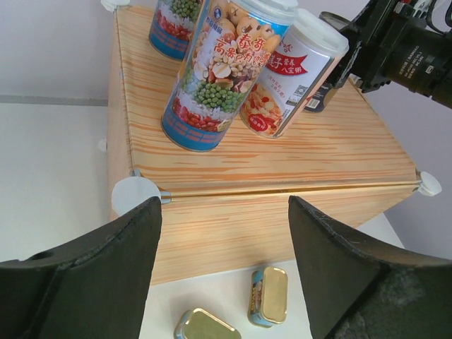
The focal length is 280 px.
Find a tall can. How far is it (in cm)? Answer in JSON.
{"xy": [239, 33], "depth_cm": 18.1}
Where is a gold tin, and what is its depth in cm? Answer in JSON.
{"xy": [198, 324], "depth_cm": 42.2}
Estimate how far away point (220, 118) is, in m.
0.236
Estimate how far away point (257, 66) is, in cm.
20.3
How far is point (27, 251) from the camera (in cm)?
43.7
